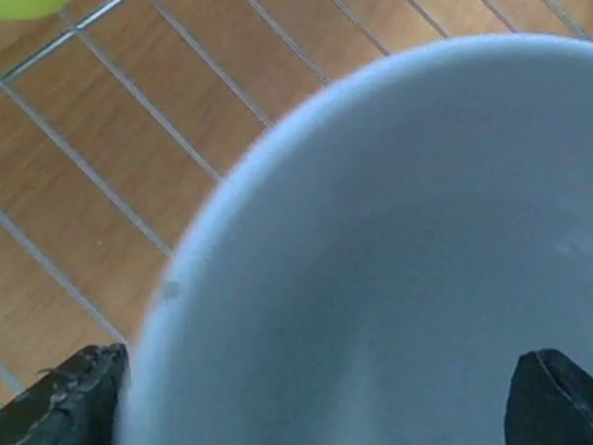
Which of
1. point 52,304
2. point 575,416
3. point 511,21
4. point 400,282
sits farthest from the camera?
point 511,21

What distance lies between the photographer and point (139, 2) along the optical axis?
28.3cm

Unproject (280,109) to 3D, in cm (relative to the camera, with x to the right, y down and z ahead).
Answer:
(-0.6, -4.7, 29.3)

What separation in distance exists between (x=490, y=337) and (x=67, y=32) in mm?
205

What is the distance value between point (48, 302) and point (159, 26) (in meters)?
0.114

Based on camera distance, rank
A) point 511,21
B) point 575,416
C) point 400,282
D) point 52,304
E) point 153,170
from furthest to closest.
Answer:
point 511,21 > point 153,170 > point 52,304 > point 400,282 > point 575,416

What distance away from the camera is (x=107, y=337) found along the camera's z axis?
0.254m

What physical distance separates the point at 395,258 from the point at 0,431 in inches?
2.77

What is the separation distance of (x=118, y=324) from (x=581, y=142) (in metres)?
0.183

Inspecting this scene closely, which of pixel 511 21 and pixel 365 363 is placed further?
pixel 511 21

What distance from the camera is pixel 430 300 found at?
12.8cm

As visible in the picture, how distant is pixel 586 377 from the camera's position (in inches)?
3.22

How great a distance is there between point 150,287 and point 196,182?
43mm

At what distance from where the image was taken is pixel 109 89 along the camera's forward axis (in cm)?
27.2

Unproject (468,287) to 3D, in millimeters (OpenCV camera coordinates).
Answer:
(31, 11, 129)

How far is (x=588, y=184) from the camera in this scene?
0.122 metres

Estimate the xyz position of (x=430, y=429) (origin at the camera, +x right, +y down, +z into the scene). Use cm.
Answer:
(2.3, 3.6, 12.9)

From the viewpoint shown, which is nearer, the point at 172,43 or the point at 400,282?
the point at 400,282

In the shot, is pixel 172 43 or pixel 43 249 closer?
pixel 43 249

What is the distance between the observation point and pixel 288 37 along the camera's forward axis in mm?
300

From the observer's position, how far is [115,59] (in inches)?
10.82

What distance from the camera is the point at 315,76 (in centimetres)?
30.2
